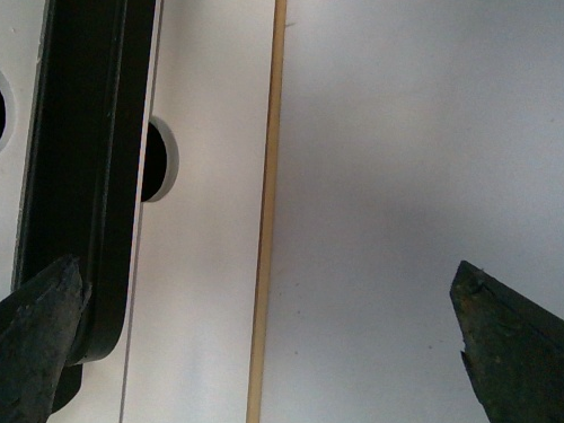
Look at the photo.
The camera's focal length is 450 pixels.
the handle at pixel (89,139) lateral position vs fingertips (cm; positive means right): -5.1
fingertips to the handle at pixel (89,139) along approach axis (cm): 5.7
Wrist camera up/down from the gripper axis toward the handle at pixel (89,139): up
